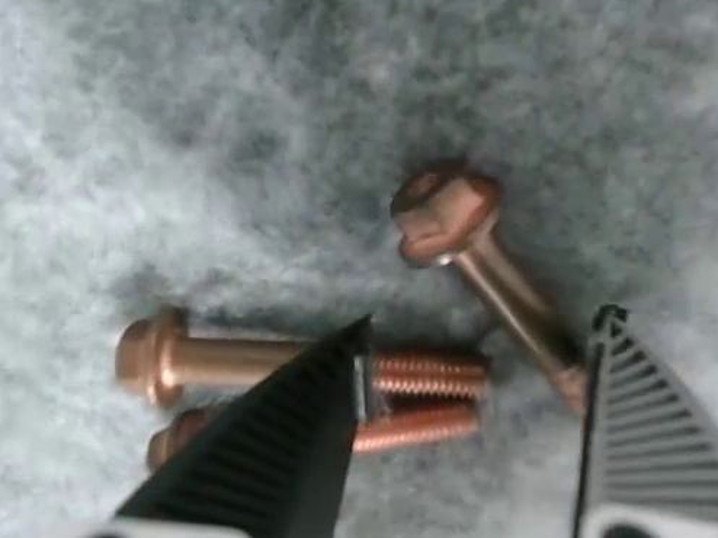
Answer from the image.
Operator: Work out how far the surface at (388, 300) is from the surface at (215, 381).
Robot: 4.0 centimetres.
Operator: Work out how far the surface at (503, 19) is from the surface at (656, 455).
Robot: 6.7 centimetres.
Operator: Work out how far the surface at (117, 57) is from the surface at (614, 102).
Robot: 8.4 centimetres.
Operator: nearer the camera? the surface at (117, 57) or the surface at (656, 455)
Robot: The surface at (656, 455).
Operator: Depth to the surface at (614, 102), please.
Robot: 10.2 centimetres.
